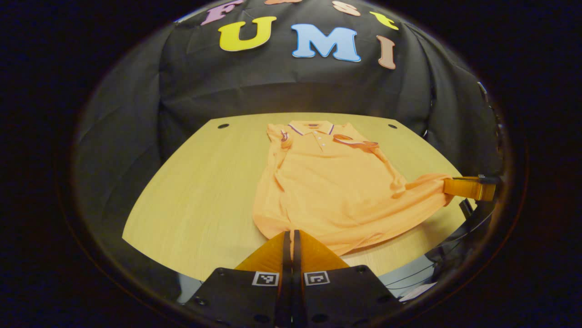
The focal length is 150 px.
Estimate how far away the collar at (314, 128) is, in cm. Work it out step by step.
True size ≈ 16.5 cm
Edges: (291, 128), (333, 128)
Apparent size = 333 - 291 = 42 px
Distance = focal length * true size / apparent size = 150 * 16.5 / 42 = 58.9 cm
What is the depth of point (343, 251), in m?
0.168
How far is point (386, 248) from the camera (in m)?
0.169
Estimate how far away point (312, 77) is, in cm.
60.8
